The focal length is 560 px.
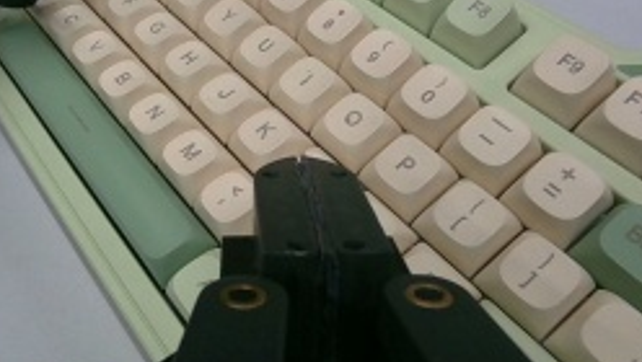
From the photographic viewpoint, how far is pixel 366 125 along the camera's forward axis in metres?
0.15

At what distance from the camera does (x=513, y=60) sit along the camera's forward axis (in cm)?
15.9

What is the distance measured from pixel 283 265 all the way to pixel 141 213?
81mm

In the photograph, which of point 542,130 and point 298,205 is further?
point 542,130

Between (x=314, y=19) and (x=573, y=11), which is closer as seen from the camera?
(x=314, y=19)

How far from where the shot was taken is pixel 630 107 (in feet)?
0.45

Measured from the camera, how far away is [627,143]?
0.14 meters

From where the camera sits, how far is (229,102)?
6.20 inches

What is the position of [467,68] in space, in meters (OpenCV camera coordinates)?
(0.039, -0.031, 0.160)

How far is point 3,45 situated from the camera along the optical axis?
183 mm

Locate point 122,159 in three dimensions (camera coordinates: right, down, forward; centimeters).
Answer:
(-5.6, -0.6, 15.3)

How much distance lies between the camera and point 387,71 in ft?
0.50

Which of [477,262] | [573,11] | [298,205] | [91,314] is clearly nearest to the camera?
[298,205]

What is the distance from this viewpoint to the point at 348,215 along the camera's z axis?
8.6cm

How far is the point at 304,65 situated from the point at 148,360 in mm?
93

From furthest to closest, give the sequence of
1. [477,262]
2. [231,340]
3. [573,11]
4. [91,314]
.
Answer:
[573,11], [91,314], [477,262], [231,340]

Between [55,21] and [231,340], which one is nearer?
[231,340]

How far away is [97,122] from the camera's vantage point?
16.0 cm

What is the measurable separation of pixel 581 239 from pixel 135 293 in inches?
4.13

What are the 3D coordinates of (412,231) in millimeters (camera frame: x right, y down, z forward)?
(21, 12, 137)

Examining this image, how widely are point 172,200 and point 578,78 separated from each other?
4.16 inches

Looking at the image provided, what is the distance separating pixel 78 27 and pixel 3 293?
9.0 centimetres

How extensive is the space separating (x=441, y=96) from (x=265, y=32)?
2.24 inches
